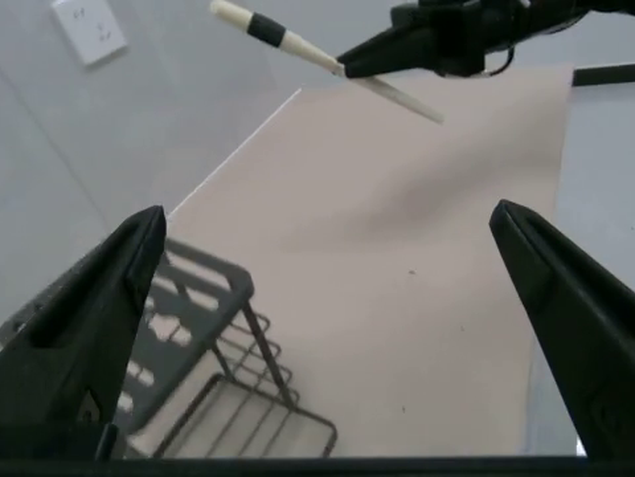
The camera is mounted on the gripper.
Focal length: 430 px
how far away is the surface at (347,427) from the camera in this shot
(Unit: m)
0.391 metres.
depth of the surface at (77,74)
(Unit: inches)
23.4 inches.
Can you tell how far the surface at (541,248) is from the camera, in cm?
11.0 centimetres.
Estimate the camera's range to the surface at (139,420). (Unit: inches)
8.7 inches.
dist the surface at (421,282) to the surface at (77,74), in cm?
54.5 centimetres.
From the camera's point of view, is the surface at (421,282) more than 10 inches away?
Yes.
